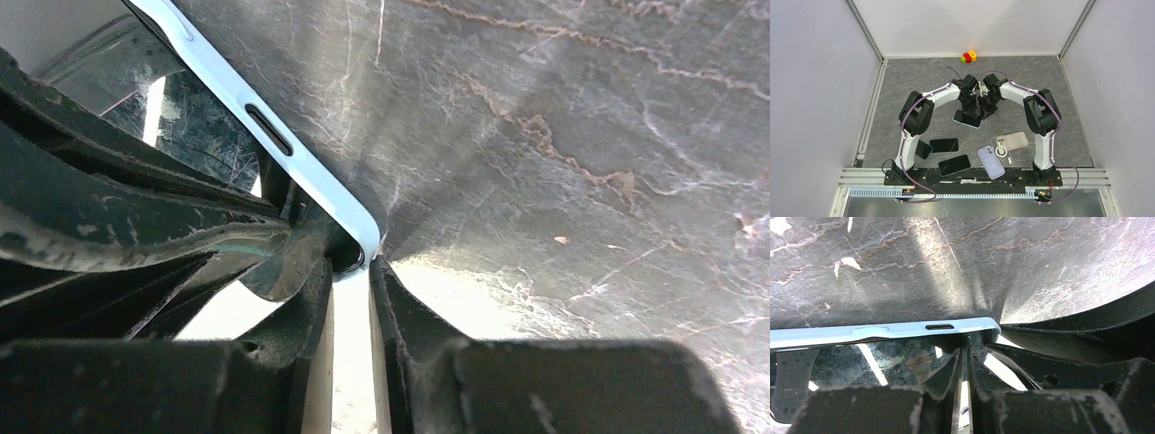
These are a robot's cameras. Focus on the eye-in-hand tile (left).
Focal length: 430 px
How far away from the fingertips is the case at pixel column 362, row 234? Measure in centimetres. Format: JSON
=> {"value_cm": 1.6}
